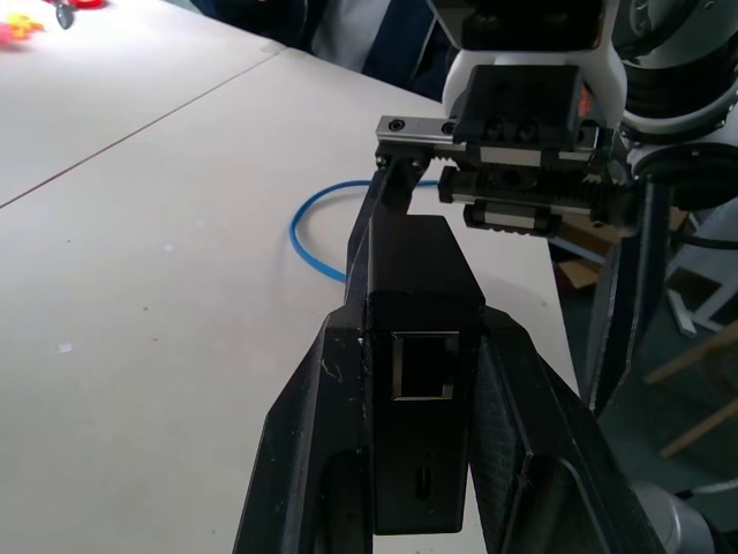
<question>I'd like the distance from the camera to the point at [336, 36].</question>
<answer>80.9 cm</answer>
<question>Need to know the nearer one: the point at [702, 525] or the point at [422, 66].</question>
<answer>the point at [702, 525]</answer>
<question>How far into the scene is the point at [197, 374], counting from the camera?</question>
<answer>23.5 cm</answer>
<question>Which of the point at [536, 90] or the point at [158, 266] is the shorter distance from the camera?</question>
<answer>the point at [536, 90]</answer>
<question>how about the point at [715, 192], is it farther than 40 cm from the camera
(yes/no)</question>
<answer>no</answer>
